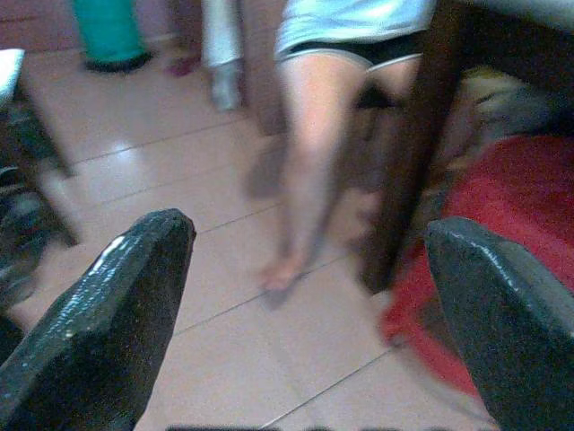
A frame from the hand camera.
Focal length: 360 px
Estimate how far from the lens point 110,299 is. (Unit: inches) 2.4 inches.
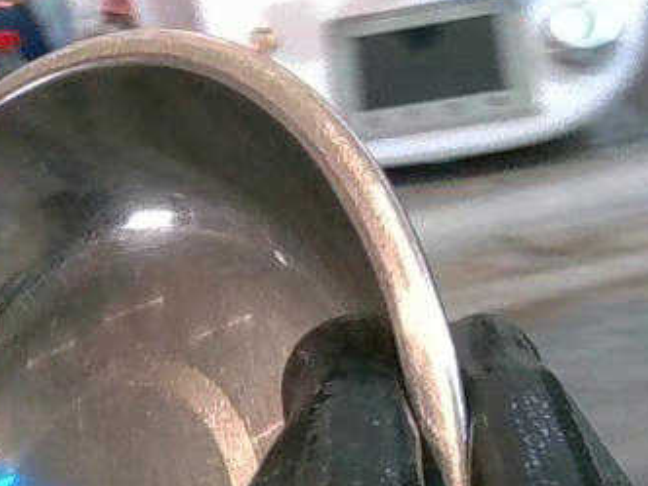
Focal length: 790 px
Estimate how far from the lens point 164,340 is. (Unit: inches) 5.8 inches.
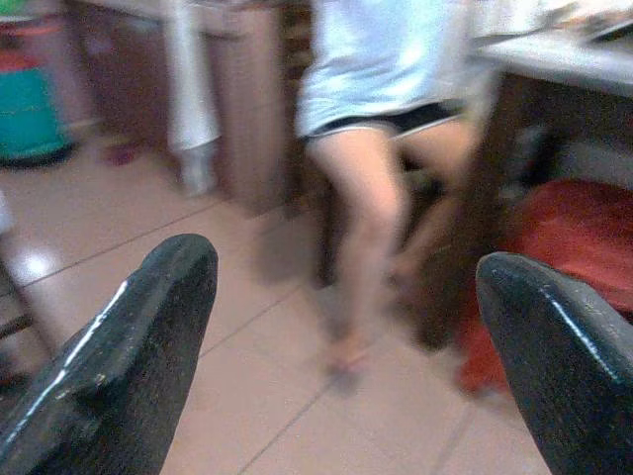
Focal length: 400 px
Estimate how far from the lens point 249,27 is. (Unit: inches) 42.0 inches.
